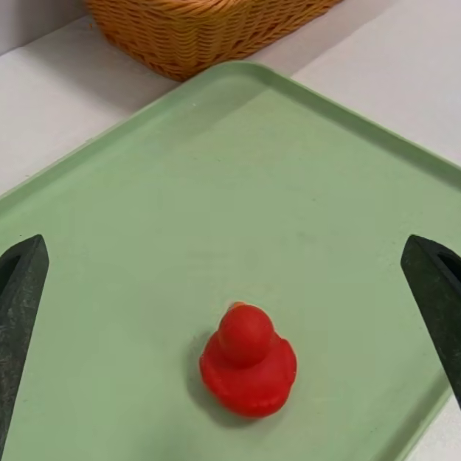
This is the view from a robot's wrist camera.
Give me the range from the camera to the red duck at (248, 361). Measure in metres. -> ~0.22 m.
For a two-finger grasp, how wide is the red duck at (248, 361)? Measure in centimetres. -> ~4 cm.
